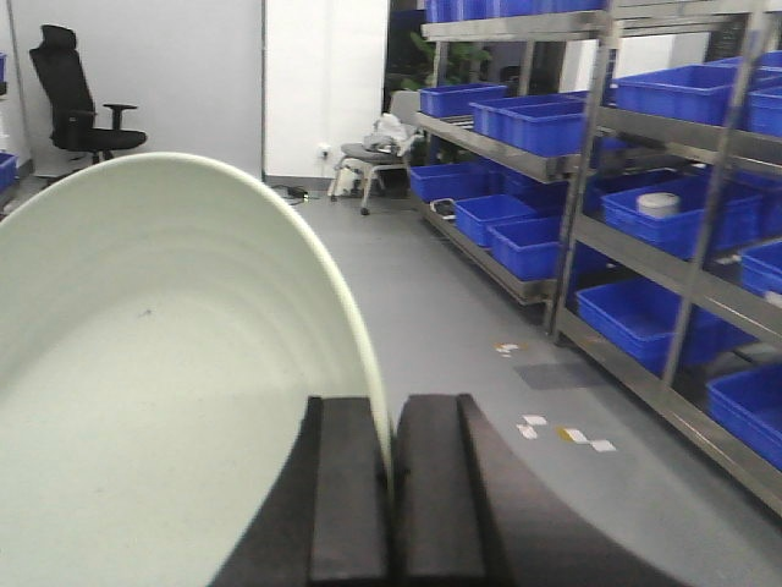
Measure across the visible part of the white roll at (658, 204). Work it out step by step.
Physical size ~ 14.1 cm
Opposite edges: (637, 204), (679, 204)
Size in the image = 679 - 637 = 42 px
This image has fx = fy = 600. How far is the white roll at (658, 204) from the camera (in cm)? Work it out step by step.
Distance from the camera = focal length * physical size / size in the image = 600 * 14.1 / 42 = 201.4 cm
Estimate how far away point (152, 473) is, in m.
0.175
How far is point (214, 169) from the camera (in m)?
0.164
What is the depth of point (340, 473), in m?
0.089
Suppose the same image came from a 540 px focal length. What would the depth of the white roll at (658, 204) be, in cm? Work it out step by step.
Distance from the camera = focal length * physical size / size in the image = 540 * 14.1 / 42 = 181.3 cm
